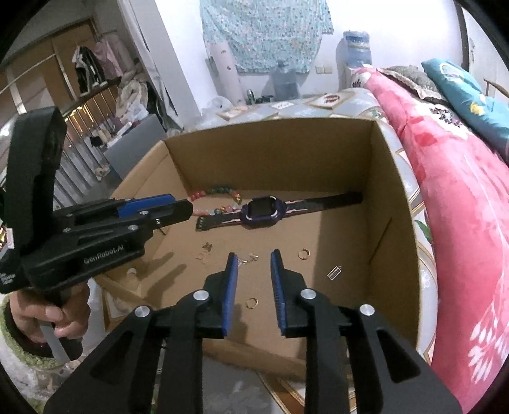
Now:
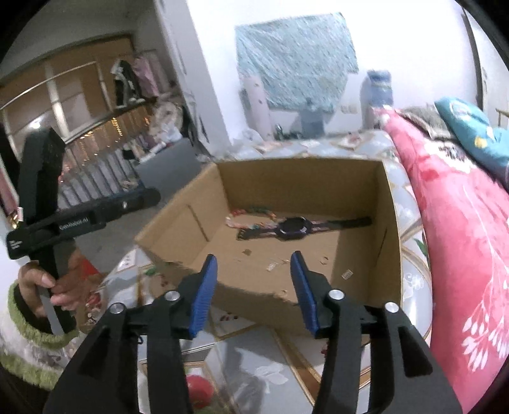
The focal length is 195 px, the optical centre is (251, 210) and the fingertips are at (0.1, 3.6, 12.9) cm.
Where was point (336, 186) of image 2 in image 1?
[315, 155]
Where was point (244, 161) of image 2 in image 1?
[205, 131]
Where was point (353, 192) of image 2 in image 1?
[339, 161]
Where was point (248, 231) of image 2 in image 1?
[208, 219]
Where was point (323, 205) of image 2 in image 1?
[300, 179]
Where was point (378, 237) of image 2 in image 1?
[375, 219]
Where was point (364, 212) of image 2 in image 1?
[353, 185]
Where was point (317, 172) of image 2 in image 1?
[291, 137]
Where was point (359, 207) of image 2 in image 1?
[347, 179]
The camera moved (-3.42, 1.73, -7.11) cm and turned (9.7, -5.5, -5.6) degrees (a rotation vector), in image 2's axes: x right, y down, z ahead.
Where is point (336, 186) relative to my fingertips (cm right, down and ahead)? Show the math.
In image 1: (315, 155)
Lens distortion: small
Corrected for the turn = (315, 155) rotated by (-9.7, 5.5, 5.6) degrees = (338, 195)
Disparity in y = 195 − 186 = 9 px, too small to triangulate
Estimated depth ≈ 29.3 cm
Right of the camera ≈ 13.7 cm
Down from the camera ≈ -3.9 cm
Offset = (right, down, depth) − fingertips = (13.7, -3.9, 29.3) − (0.1, 3.6, 12.9) = (13.6, -7.5, 16.4) cm
Would closing now pinch that exact spot? no
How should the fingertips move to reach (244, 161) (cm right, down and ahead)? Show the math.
In image 1: (205, 131)
Lens distortion: too large to triangulate
Estimated depth ≈ 34.6 cm
Right of the camera ≈ -1.3 cm
Down from the camera ≈ -8.9 cm
Offset = (right, down, depth) − fingertips = (-1.3, -8.9, 34.6) − (0.1, 3.6, 12.9) = (-1.4, -12.5, 21.7) cm
Would closing now pinch that exact spot? no
